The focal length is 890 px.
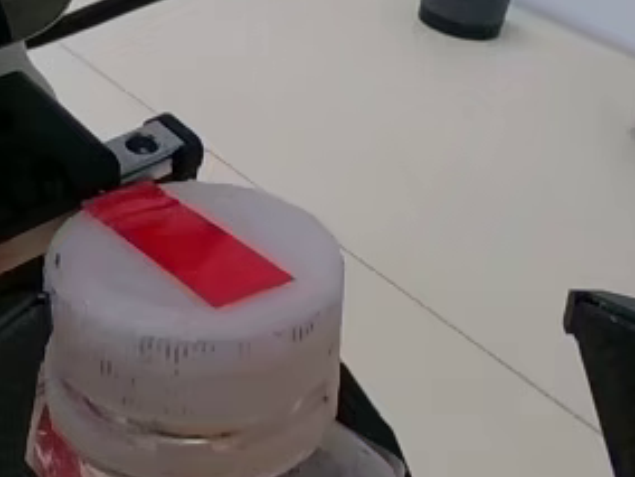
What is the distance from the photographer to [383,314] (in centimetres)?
37.2

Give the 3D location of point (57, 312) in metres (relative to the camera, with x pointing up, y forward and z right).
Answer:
(-0.010, 0.115, -0.035)

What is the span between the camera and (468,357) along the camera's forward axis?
1.183 ft

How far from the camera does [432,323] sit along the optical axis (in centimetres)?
37.3

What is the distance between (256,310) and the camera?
11.1 cm

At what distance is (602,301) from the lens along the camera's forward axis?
0.101 meters

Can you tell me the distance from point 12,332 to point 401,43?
0.546 metres

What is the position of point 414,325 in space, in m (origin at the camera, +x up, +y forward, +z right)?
(-0.036, 0.369, 0.040)

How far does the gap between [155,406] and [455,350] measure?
26.5 cm

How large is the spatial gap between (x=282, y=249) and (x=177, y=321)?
0.022m

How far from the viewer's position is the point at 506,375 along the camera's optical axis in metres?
0.356

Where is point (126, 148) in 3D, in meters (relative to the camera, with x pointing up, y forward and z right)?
(0.016, 0.154, -0.034)

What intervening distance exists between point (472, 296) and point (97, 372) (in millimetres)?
298

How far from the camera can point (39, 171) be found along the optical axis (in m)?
0.135

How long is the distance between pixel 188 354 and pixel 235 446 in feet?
0.051

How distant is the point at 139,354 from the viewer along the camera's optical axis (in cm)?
10.8

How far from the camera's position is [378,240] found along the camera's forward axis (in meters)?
0.414
